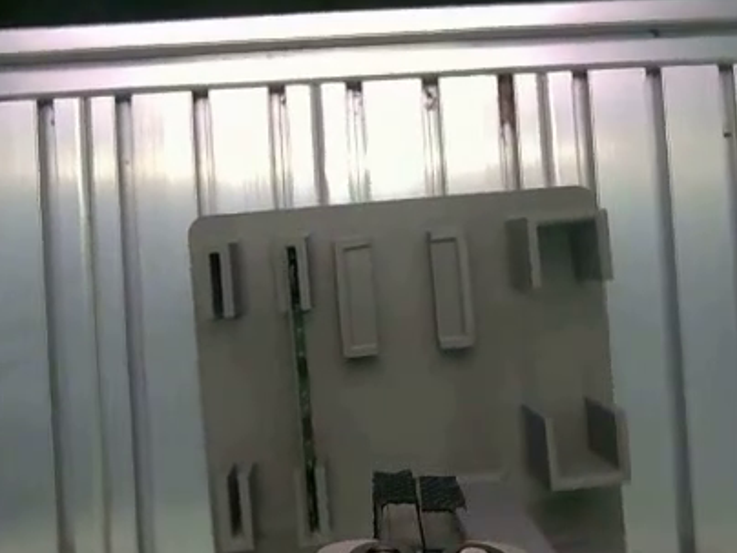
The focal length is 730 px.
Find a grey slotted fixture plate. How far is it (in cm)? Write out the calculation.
Position in the image: (455, 313)
Endpoints: (203, 390), (608, 358)
Size in the image = √((608 - 203)² + (390 - 358)²) = 406 px
Actual size ≈ 20.5 cm
Depth = focal length × actual size / size in the image = 730 × 20.5 / 406 = 36.9 cm
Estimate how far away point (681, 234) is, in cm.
37.9
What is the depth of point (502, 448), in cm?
36.3
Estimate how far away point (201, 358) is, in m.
0.361
